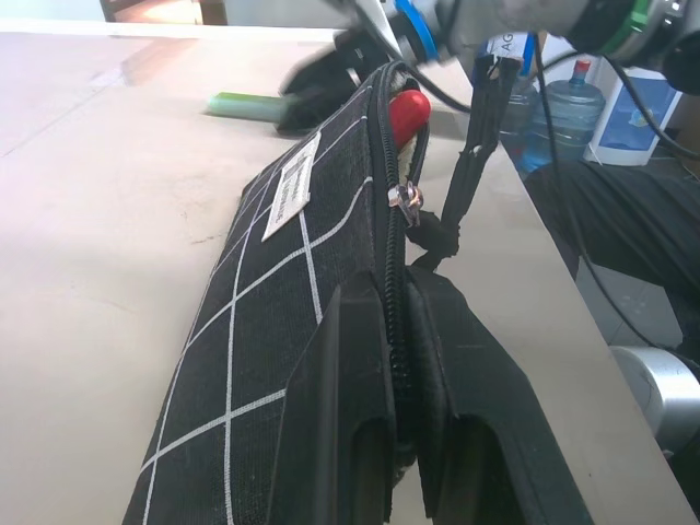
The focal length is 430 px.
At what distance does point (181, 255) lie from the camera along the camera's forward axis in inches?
10.28

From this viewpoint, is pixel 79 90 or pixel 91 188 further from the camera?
pixel 79 90

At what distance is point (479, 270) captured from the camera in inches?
9.90

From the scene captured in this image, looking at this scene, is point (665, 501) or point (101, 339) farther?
point (101, 339)

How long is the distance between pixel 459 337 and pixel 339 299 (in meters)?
0.021

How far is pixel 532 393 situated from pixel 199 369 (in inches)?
5.02

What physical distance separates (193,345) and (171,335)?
4.1 centimetres

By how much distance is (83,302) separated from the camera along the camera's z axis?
0.755ft

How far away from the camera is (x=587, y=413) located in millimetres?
180

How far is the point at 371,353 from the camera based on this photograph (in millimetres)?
64

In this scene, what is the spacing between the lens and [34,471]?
0.527 ft

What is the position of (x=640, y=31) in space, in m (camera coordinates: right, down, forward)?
(0.198, -0.159, 0.290)

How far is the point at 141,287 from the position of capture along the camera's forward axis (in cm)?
23.9

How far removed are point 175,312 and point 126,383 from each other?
0.146 feet

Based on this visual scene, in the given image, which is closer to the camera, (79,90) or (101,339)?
(101,339)

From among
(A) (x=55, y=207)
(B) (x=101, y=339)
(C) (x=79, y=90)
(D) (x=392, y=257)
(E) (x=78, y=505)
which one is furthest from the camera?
(C) (x=79, y=90)

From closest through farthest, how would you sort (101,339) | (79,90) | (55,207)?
1. (101,339)
2. (55,207)
3. (79,90)

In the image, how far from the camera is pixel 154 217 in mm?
295

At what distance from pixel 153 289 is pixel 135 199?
0.108 m

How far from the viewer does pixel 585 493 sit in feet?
0.506

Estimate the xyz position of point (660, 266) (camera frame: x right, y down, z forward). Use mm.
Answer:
(456, 4, 626)

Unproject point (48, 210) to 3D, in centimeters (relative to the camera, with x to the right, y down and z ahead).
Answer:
(-21.3, -3.8, 30.0)

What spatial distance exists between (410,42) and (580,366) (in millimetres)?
268
